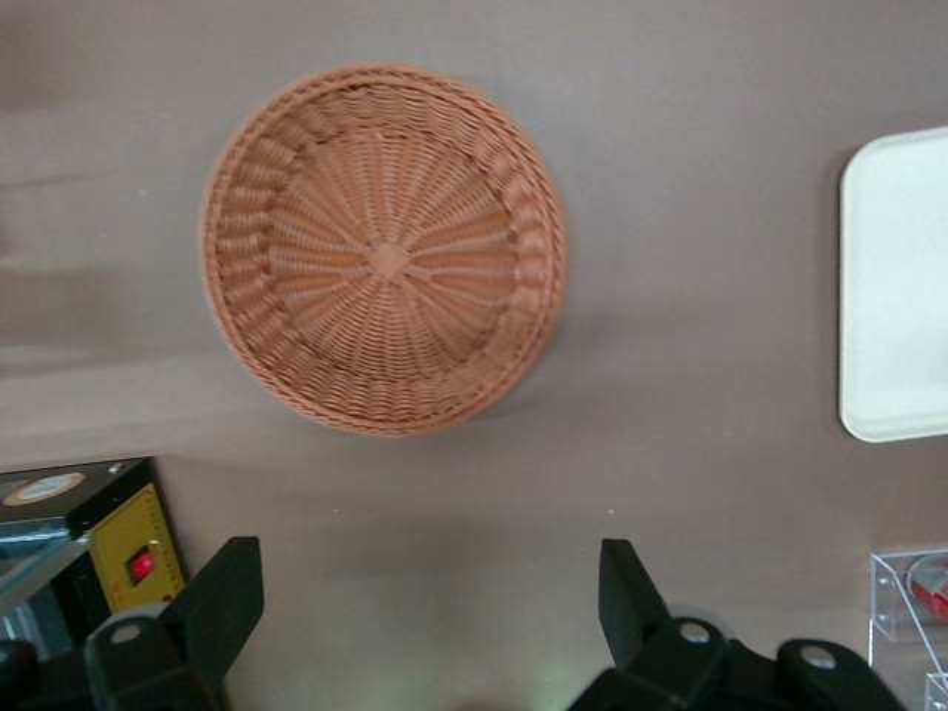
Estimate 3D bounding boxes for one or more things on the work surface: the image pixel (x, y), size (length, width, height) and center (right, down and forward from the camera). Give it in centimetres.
round wicker basket: [384, 249], [28.2, 28.1, 5.7], [-7.2, -8.0, 48.4] cm

